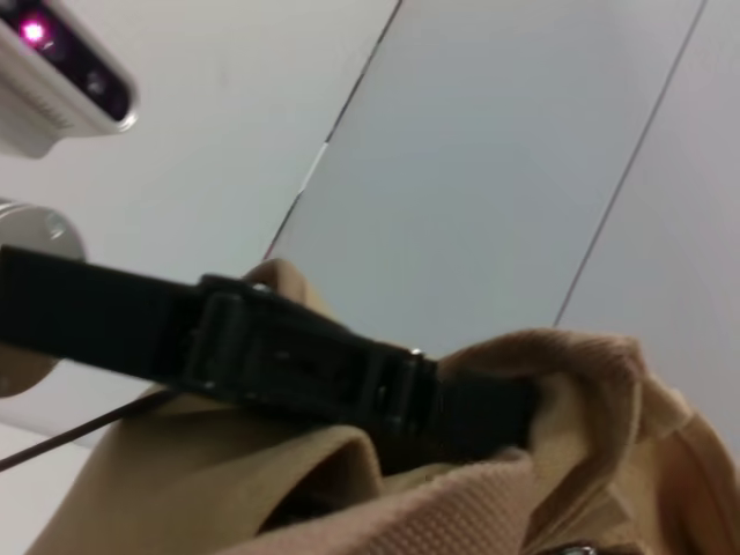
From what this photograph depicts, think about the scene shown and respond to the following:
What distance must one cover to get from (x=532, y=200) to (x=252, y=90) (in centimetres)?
35.8

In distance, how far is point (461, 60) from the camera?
0.81 meters

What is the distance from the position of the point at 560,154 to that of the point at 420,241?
0.544 feet

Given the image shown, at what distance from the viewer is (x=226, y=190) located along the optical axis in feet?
2.73

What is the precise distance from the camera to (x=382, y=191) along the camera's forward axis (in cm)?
81.0

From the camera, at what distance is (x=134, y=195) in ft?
2.49

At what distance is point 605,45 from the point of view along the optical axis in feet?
2.31

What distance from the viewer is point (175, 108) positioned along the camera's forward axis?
0.77 metres

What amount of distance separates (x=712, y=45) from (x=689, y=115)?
0.236 feet

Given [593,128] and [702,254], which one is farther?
[593,128]

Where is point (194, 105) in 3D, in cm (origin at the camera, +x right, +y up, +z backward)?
(-20.2, 19.2, -77.9)

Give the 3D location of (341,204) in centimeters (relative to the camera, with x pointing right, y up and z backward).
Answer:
(-4.4, 9.1, -84.5)

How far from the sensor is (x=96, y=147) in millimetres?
719

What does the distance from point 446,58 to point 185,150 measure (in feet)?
1.05

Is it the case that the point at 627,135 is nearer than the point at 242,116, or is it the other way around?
the point at 627,135

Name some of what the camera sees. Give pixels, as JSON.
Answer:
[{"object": "tan cloth", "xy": [578, 380]}]

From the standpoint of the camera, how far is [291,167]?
0.89 metres
